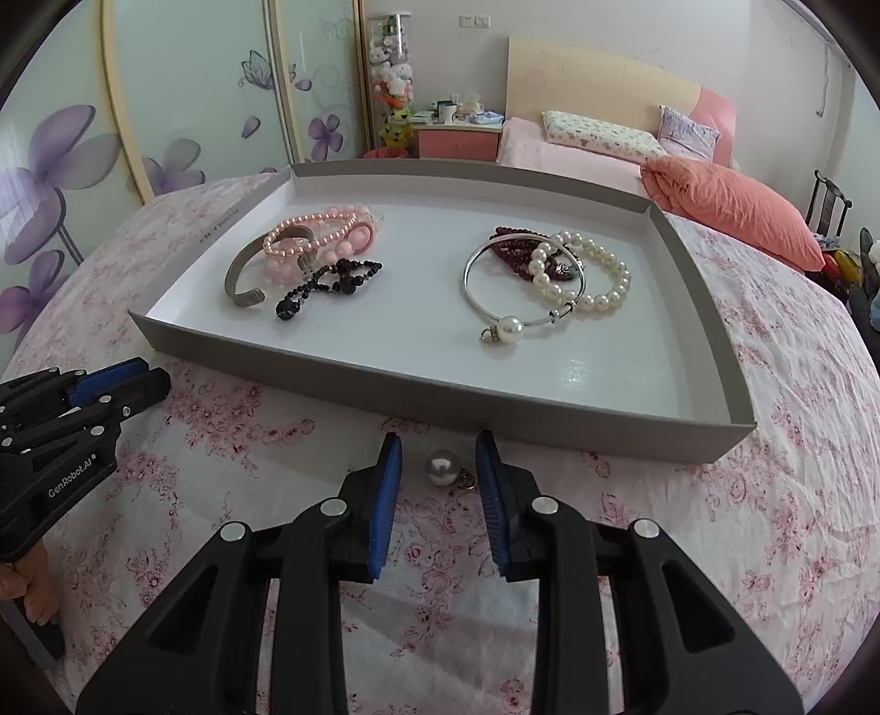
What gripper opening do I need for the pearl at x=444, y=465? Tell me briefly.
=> About 13 mm.
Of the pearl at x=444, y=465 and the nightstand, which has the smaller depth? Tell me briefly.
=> The pearl is nearer.
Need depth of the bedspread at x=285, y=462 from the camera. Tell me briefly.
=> About 124 mm from the camera.
